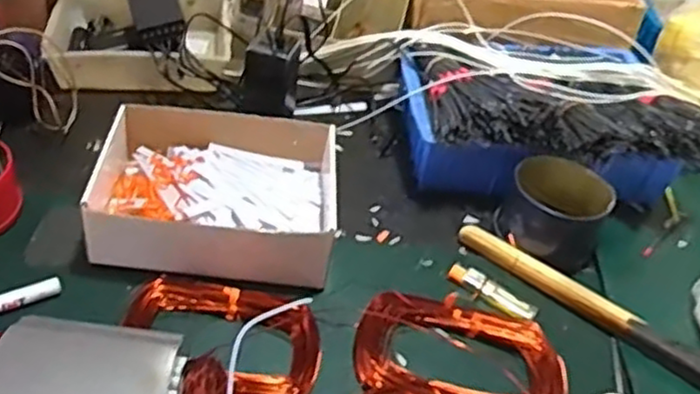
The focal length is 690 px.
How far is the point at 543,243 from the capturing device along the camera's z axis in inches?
30.11

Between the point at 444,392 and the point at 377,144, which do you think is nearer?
the point at 444,392

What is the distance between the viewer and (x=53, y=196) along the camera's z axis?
29.03 inches

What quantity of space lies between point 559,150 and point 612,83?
139 millimetres

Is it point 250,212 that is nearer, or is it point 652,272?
point 250,212

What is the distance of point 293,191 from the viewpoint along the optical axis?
76.3 cm

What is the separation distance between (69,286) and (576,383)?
0.475 m

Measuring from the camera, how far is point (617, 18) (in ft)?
3.034

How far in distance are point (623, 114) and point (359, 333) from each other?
380 millimetres

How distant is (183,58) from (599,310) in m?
0.549

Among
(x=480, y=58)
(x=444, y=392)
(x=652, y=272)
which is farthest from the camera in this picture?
(x=480, y=58)

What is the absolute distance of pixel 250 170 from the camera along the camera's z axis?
76.9 centimetres

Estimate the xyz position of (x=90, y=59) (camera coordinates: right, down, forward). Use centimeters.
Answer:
(-33.7, -17.8, 84.6)

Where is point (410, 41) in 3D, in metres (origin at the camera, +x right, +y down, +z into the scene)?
(0.073, -0.199, 0.891)

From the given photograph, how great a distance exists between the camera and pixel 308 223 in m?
0.729

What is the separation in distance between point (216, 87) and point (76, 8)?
0.259 meters

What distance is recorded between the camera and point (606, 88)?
0.830 metres

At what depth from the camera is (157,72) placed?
87.0 centimetres

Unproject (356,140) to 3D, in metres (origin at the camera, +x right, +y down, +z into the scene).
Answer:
(0.005, -0.073, 0.889)

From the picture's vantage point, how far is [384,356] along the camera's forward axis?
656 mm

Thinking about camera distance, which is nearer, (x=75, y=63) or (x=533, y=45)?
(x=75, y=63)

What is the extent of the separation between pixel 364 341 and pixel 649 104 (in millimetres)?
414

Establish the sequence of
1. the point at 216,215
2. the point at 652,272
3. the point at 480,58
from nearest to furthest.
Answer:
the point at 216,215, the point at 652,272, the point at 480,58
